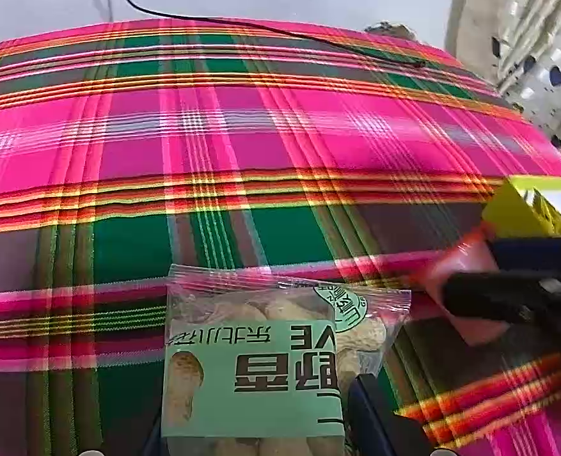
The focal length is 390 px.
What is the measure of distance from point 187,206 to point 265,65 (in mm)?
207

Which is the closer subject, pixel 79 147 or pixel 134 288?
pixel 134 288

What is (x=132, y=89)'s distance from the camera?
274mm

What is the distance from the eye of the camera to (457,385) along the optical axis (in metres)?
0.15

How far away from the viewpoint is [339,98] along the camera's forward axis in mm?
312

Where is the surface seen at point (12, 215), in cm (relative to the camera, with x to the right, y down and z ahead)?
(-13.7, -1.1, 16.9)

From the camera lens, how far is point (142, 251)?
0.17 metres

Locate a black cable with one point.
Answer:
(266,27)

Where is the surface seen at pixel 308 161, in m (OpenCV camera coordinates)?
(0.017, -0.040, 0.236)

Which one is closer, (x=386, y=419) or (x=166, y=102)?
(x=386, y=419)

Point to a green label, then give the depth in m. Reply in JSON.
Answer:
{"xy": [266, 385], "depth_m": 0.089}

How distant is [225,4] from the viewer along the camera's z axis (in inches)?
23.71

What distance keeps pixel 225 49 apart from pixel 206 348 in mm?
336

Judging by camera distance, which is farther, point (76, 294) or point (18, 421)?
point (76, 294)

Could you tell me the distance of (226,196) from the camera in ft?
0.66

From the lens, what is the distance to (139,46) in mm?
343

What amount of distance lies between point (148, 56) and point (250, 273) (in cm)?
26.2

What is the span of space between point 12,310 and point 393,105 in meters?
0.32

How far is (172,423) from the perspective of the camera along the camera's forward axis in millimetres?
81
